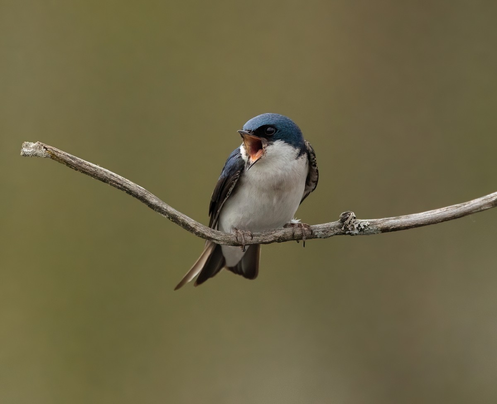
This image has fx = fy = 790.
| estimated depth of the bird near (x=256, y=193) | 43.6 cm |
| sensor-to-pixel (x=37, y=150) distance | 34.7 cm |
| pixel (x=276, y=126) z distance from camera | 41.9 cm |
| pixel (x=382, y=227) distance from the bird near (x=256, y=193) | 8.3 cm |
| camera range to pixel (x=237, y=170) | 43.7 cm |
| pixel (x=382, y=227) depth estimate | 38.0 cm |
